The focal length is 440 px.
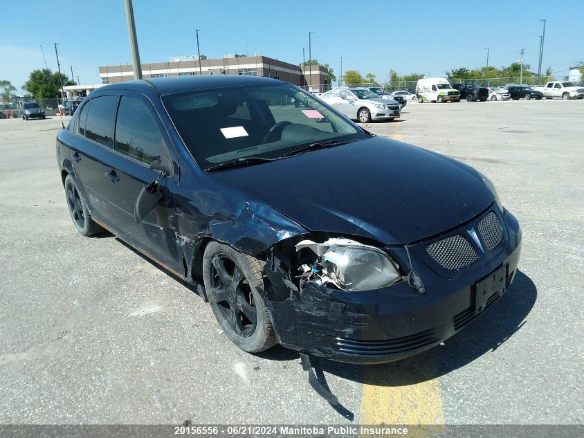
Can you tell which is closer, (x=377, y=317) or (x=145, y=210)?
(x=377, y=317)

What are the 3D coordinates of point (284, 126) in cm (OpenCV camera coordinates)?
(-6, -74, 348)

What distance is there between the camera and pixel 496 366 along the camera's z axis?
2.44 meters

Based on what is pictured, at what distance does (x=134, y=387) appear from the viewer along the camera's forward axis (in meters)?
2.48

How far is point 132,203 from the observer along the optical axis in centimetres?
343

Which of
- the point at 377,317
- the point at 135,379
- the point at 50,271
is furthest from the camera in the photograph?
the point at 50,271

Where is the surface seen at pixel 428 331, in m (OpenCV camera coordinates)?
(0.67, 0.55, 2.13)

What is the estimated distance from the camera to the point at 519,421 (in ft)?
6.75

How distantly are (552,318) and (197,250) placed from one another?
238 centimetres

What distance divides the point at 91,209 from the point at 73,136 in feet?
2.83

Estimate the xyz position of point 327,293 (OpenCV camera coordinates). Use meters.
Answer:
(0.17, 0.35, 2.08)

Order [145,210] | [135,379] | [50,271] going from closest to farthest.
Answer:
[135,379]
[145,210]
[50,271]

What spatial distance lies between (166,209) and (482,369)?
220 centimetres

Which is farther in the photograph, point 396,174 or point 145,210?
point 145,210

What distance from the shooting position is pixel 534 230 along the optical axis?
456 centimetres

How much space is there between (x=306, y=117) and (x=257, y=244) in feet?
5.68

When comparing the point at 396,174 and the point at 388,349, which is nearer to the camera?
the point at 388,349

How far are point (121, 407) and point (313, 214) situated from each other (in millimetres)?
1456

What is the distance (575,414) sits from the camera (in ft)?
6.78

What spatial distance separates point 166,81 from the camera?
3.75 m

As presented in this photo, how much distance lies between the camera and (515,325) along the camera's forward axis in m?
2.81

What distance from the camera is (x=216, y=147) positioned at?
3.03 metres

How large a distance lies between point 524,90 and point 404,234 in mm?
46906
